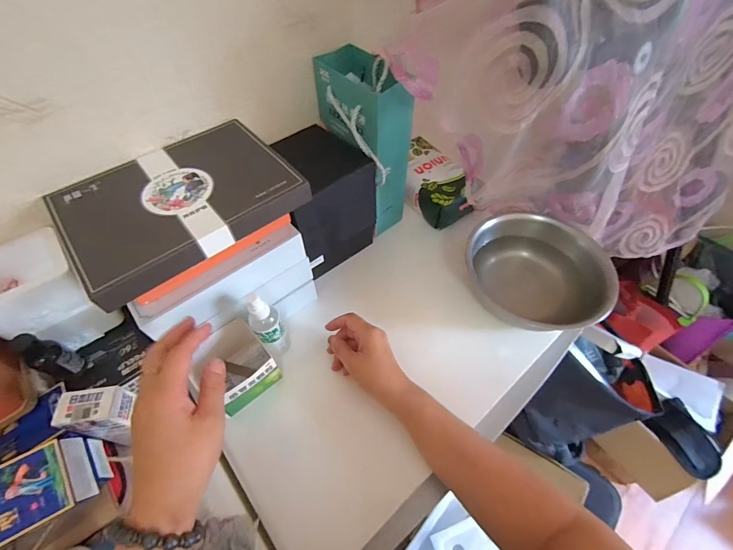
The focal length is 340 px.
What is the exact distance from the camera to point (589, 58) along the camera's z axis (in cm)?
31.5

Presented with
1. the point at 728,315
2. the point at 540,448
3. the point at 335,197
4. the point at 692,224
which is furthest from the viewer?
the point at 728,315

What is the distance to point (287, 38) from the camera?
431 mm

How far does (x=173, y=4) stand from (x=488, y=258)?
1.667 feet

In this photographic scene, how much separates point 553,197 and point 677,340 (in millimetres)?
1068

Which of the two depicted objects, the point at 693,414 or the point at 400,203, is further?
the point at 693,414

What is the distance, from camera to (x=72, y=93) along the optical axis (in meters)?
0.330

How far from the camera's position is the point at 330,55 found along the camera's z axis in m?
0.477

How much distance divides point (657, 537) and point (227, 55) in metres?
1.786

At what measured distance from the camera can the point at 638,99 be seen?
1.209 ft

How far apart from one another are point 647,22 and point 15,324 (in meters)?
0.672

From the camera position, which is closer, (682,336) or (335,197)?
(335,197)

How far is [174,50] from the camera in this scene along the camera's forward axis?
1.204ft

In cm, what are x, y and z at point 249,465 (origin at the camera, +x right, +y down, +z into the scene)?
(-14.4, 23.5, 42.1)

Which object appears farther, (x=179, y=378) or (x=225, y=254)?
(x=225, y=254)

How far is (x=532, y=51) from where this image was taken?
308 mm

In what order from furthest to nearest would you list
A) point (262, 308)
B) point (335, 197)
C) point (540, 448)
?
point (540, 448) → point (335, 197) → point (262, 308)

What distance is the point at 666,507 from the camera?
3.841 ft

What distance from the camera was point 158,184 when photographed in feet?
1.224

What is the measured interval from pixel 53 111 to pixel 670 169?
0.862 metres

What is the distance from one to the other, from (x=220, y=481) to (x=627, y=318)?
107.5cm

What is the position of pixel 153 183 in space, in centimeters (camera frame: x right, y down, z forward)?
(-23.4, -10.0, 37.3)

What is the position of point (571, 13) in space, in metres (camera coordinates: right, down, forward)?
(0.176, -0.225, 0.293)
